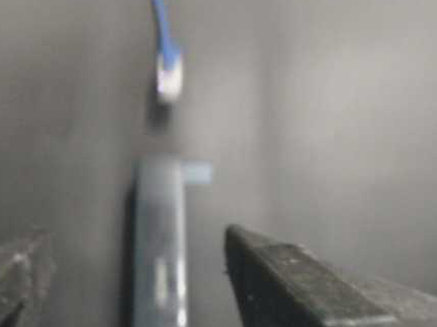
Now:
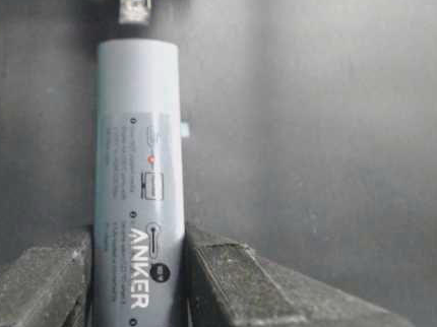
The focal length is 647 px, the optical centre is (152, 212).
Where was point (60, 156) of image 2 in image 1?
[110, 196]
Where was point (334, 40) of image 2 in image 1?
[325, 122]
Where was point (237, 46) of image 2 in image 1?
[249, 124]
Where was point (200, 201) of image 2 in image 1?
[221, 236]
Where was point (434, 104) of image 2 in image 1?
[406, 168]
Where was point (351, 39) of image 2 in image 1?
[338, 121]
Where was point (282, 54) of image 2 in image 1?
[284, 131]
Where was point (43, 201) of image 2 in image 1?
[96, 228]
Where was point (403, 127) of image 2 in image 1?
[383, 185]
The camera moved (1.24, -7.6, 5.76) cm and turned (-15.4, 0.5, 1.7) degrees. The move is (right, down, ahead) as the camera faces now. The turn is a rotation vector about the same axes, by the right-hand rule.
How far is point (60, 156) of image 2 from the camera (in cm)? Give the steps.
Same point in image 1: (110, 196)
Lens distortion: small
Corrected for the turn = (110, 196) rotated by (15.4, -0.5, -1.7) degrees = (99, 18)
Shift in y = 18 − 156 = -138 px
Pixels from centre = 18 − 212 = -194 px
Depth = (focal length × move down − pixels from centre × move ahead) ÷ shift = (647 × (-7.6) − (-194) × 5.76) ÷ (-138) = (-4917.2 − (-1117.44)) ÷ (-138) = -3799.76 ÷ (-138) = 27.5 cm
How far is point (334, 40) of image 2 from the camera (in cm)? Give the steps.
Same point in image 1: (325, 122)
Lens distortion: small
Corrected for the turn = (325, 122) rotated by (15.4, -0.5, -1.7) degrees = (327, -72)
Shift in y = -72 − 40 = -112 px
Pixels from centre = -72 − 212 = -284 px
Depth = (focal length × move down − pixels from centre × move ahead) ÷ shift = (647 × (-7.6) − (-284) × 5.76) ÷ (-112) = (-4917.2 − (-1635.84)) ÷ (-112) = -3281.36 ÷ (-112) = 29.3 cm
